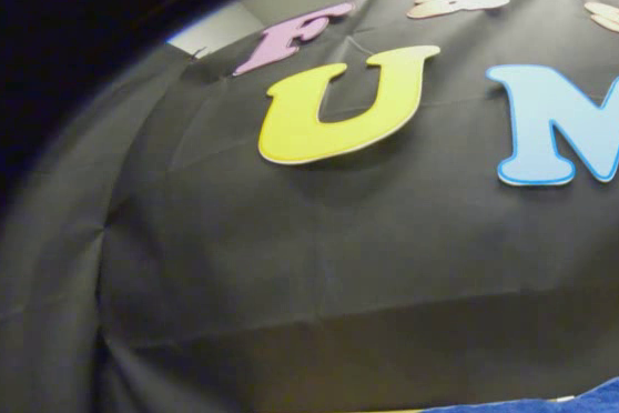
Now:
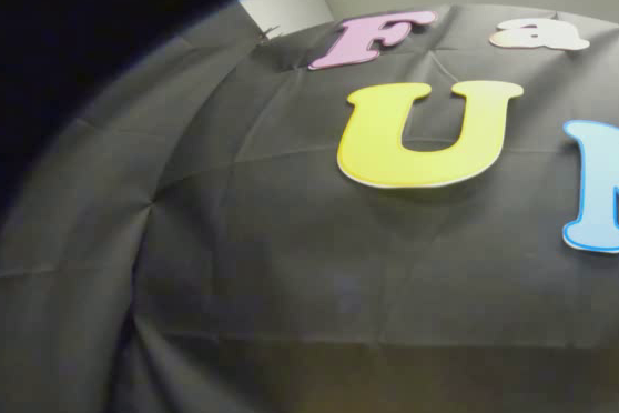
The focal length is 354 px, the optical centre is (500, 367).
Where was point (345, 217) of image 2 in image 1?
[272, 199]
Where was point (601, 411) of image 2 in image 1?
[579, 360]
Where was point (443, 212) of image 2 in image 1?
[369, 176]
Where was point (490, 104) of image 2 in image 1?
[406, 67]
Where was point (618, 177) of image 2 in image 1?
[553, 110]
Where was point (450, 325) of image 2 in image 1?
[390, 288]
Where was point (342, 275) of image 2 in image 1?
[276, 256]
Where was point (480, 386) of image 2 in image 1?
[435, 350]
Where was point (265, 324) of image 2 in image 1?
[215, 320]
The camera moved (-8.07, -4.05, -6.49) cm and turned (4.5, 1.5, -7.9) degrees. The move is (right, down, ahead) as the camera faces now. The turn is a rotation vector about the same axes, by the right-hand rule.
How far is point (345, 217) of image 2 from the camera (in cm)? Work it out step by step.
In image 1: (272, 199)
Lens distortion: too large to triangulate
Estimated depth ≈ 52.2 cm
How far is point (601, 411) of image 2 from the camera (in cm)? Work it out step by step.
In image 1: (579, 360)
Lens distortion: too large to triangulate
Estimated depth ≈ 64.0 cm
